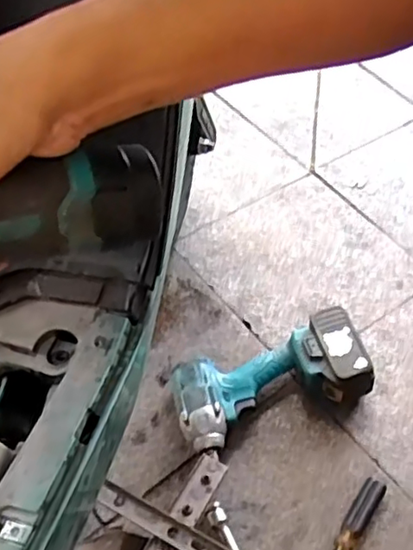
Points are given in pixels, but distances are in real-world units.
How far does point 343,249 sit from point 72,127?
2.324 feet

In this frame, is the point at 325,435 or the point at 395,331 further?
the point at 395,331

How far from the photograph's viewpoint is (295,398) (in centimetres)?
80.0

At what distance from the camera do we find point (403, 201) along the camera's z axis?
3.386 ft

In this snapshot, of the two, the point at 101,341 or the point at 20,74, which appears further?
the point at 101,341

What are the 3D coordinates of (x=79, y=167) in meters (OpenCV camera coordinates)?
(-0.061, -0.053, 0.315)

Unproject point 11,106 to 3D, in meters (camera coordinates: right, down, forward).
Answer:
(-0.082, -0.072, 0.278)

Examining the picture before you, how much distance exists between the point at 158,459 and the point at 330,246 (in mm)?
423

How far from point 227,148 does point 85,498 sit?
25.78 inches

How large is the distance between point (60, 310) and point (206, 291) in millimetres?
421

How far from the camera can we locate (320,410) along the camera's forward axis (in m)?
0.778

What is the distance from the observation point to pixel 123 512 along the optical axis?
0.683 meters

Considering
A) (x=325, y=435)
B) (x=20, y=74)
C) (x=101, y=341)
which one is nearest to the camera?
(x=20, y=74)

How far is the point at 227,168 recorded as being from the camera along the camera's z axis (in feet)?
3.515

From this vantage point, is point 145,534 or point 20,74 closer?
point 20,74

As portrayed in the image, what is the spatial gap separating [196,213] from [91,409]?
1.943 feet

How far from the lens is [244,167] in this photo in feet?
3.517

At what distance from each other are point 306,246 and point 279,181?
16.5 cm

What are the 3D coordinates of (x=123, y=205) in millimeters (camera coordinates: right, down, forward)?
(-41, -35, 324)

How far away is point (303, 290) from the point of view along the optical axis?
35.83 inches

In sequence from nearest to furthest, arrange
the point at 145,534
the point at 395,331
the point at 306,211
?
the point at 145,534 < the point at 395,331 < the point at 306,211

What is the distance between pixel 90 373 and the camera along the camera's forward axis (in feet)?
1.546

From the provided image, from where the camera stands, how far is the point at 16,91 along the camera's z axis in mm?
277
